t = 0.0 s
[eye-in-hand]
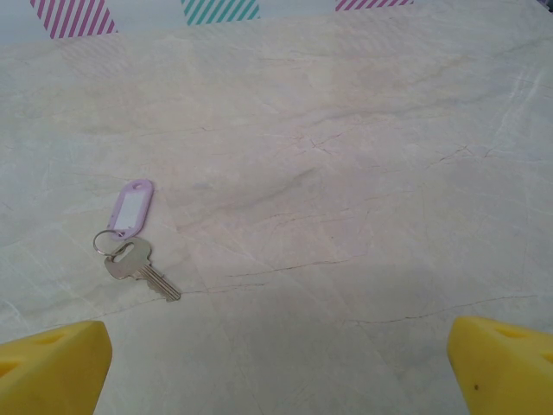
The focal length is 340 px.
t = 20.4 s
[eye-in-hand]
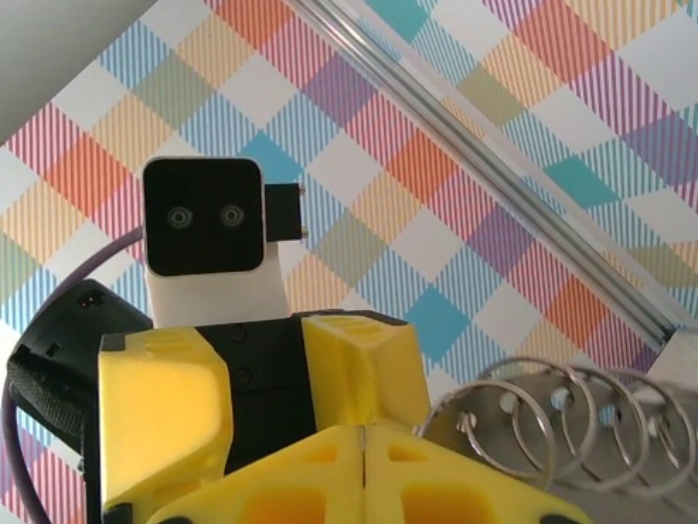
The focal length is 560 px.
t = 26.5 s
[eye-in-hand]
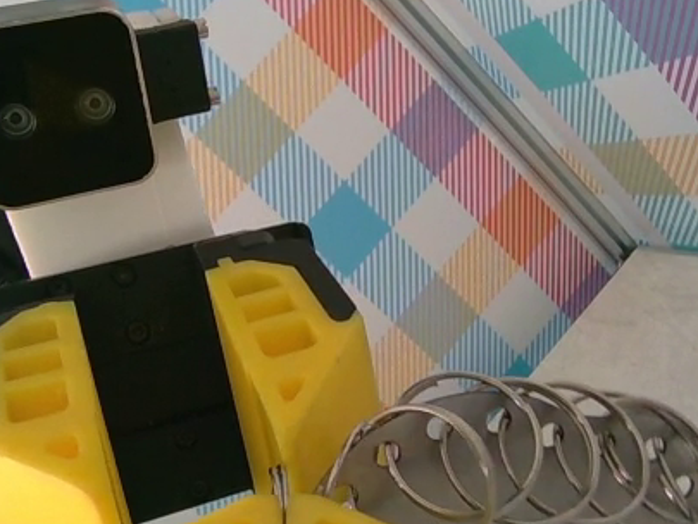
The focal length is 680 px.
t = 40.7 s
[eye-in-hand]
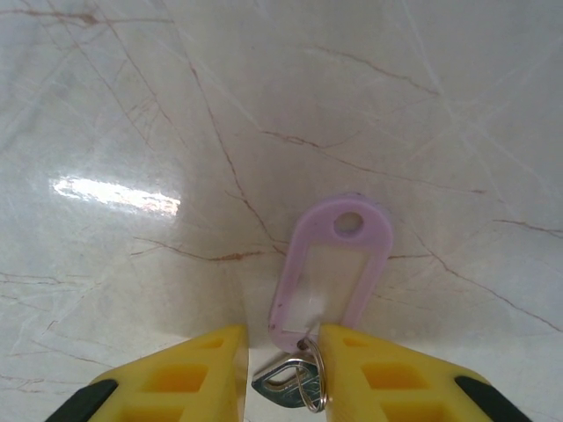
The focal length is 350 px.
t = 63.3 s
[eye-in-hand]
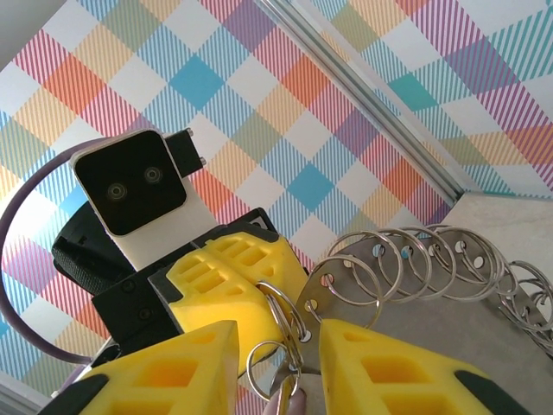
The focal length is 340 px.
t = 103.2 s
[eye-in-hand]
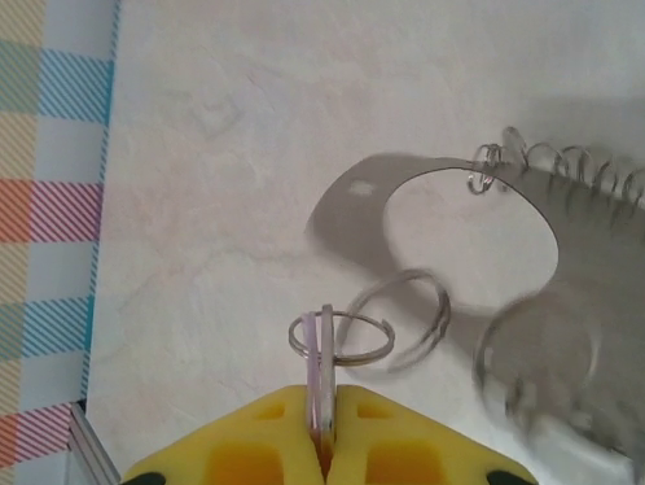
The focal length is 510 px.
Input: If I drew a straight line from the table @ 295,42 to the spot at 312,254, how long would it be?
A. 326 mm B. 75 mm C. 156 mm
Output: C. 156 mm
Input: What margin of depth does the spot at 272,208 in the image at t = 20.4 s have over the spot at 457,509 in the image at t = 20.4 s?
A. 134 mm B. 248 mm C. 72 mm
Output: A. 134 mm
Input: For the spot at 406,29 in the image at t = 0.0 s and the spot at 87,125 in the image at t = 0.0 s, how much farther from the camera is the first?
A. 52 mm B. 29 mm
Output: A. 52 mm
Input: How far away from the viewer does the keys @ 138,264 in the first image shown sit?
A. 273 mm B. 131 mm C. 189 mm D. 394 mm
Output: C. 189 mm
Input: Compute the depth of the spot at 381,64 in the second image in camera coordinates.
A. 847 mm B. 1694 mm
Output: A. 847 mm
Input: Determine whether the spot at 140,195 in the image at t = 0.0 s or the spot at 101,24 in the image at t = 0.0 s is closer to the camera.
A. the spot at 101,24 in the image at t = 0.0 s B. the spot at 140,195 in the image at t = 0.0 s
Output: B. the spot at 140,195 in the image at t = 0.0 s
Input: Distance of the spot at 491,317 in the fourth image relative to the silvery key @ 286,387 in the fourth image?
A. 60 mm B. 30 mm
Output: A. 60 mm
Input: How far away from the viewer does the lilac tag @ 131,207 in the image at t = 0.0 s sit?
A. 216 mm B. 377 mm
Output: A. 216 mm
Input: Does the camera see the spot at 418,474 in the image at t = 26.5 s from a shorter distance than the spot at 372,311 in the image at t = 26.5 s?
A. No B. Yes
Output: B. Yes
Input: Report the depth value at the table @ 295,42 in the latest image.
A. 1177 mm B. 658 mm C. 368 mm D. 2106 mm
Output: C. 368 mm
